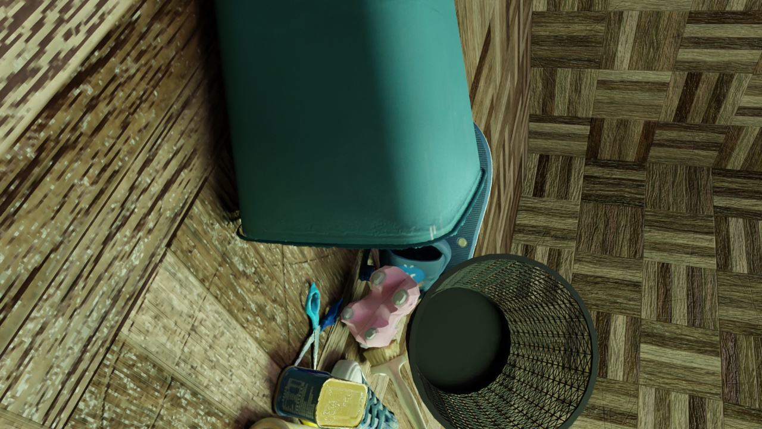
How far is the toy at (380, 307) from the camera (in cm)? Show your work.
Edges: (409, 274), (355, 341)
Real size across the line of sight ≈ 11.5 cm
Size in the image = √((409 − 355)² + (341 − 274)²) = 86 px
Focal length ≈ 550 px
Distance from the camera = focal length × real size / size in the image = 550 × 11.5 / 86 = 73.5 cm
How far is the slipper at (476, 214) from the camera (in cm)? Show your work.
Edges: (478, 127), (443, 273)
Real size across the line of sight ≈ 23.5 cm
Size in the image = √((478 − 443)² + (273 − 127)²) = 150 px
Distance from the camera = focal length × real size / size in the image = 550 × 23.5 / 150 = 86.2 cm
